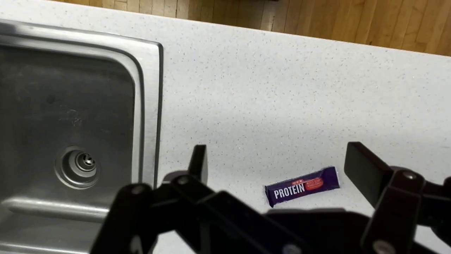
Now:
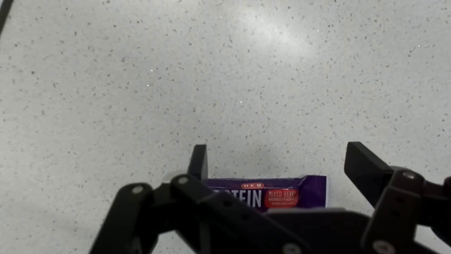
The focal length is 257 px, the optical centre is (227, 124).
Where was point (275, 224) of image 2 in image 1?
on the gripper
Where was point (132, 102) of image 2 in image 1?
[226, 160]
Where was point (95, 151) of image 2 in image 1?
[216, 186]
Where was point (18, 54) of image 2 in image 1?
[169, 155]
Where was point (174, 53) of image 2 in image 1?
[239, 131]
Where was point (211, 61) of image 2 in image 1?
[258, 129]
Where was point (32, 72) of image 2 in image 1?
[178, 161]
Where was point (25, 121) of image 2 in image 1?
hidden
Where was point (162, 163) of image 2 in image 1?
[249, 183]
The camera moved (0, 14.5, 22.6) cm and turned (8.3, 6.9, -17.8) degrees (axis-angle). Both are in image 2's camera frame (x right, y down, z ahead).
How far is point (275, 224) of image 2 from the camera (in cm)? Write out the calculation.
Same point in image 1: it moves with the camera, so can't triangulate
Depth: about 7.9 cm
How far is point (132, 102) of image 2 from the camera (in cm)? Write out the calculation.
Same point in image 1: (226, 160)
Lens distortion: small
With the camera's turn undone = (226, 160) rotated by (-8.3, -6.9, 17.8) degrees = (177, 192)
Shift in y = 192 - 102 = 90 px
Pixels from centre = 192 - 124 = 68 px
Depth = (focal length * move down - pixels from centre * move ahead) / shift = (257 * 14.5 - 68 * 22.6) / 90 = (3726.5 - 1536.8) / 90 = 2189.7 / 90 = 24.3 cm
